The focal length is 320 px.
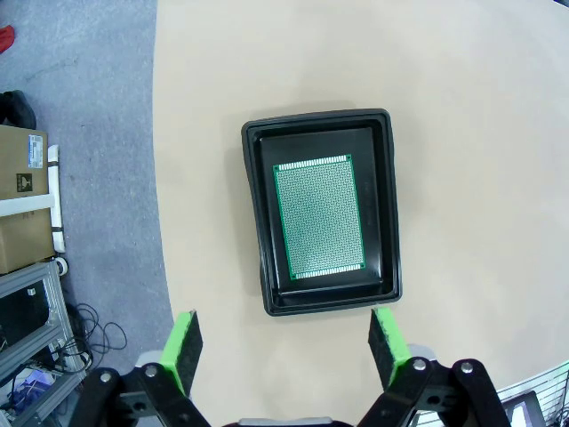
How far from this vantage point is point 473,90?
0.304 m

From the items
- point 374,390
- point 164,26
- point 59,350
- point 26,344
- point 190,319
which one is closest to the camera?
point 190,319

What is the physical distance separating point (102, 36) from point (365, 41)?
134.4cm

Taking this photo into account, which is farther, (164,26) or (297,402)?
(297,402)

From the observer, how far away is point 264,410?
14.17 inches

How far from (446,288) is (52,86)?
164.8cm

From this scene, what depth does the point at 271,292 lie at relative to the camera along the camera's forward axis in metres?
0.311

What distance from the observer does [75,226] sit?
1.209 m

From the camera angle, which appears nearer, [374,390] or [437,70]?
[437,70]

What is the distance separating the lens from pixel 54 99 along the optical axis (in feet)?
3.700

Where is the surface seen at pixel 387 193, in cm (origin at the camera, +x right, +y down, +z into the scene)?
(9.8, -2.4, 29.6)

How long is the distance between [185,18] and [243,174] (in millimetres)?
194

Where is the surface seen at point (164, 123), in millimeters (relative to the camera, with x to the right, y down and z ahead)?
(-128, -101, 315)

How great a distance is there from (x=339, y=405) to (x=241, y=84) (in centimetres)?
39.5

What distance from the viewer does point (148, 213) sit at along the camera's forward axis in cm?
120.0

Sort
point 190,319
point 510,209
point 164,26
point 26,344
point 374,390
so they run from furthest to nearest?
point 26,344 → point 374,390 → point 510,209 → point 164,26 → point 190,319

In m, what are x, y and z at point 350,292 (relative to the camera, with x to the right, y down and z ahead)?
(0.068, 0.077, 0.322)

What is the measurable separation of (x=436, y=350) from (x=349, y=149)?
26.5 centimetres

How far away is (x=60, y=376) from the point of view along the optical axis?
3.678 ft

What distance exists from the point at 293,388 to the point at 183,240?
22.0cm

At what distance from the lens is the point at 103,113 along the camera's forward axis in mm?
1143

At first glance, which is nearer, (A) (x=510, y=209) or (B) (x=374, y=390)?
(A) (x=510, y=209)

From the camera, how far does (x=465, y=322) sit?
341 mm
